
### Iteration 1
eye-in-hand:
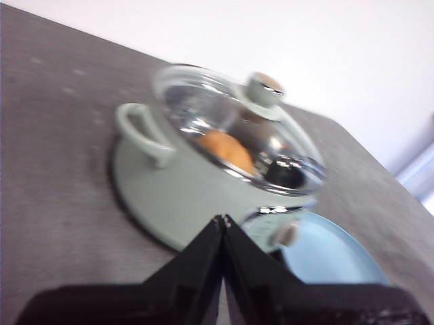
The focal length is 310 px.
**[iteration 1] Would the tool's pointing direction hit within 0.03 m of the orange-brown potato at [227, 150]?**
no


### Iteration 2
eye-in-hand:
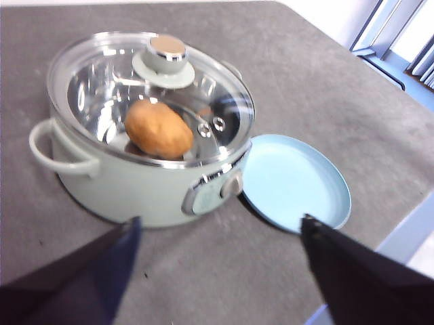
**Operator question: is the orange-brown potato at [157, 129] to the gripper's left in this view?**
yes

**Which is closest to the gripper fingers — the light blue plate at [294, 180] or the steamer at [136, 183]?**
The steamer is the nearer one.

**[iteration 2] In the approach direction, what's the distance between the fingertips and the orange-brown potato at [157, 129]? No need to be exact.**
0.25 m or so.

